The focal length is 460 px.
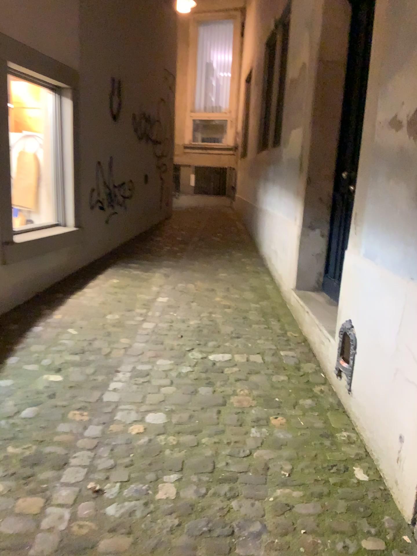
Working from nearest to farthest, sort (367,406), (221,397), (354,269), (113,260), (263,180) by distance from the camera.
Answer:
(367,406) < (354,269) < (221,397) < (113,260) < (263,180)

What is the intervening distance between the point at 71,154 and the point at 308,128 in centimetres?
201

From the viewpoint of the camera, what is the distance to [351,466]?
1821 millimetres

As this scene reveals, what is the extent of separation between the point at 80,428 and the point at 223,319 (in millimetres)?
1436

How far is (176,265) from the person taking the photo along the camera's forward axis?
4.54 metres

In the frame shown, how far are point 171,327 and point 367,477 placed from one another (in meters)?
1.61

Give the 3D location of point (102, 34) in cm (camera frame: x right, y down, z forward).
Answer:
(-100, -224, 438)

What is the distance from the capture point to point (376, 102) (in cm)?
199

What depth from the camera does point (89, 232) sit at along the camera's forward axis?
4387mm

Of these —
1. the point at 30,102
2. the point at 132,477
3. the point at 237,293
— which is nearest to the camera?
the point at 132,477

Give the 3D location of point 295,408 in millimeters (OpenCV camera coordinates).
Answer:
(420, 653, 2215)

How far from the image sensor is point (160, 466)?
1802 millimetres

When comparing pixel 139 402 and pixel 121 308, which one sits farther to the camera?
pixel 121 308

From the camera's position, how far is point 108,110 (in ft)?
15.3

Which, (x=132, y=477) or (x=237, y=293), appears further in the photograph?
(x=237, y=293)

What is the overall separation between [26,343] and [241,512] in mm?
1692

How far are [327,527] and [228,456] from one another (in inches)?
18.6

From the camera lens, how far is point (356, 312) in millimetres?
2100

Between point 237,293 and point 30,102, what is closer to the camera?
point 237,293

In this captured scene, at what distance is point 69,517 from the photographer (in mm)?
1555

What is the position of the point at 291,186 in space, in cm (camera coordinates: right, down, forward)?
(66, -67, 367)

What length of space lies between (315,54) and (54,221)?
2527 mm

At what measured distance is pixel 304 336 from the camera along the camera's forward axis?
3010 millimetres
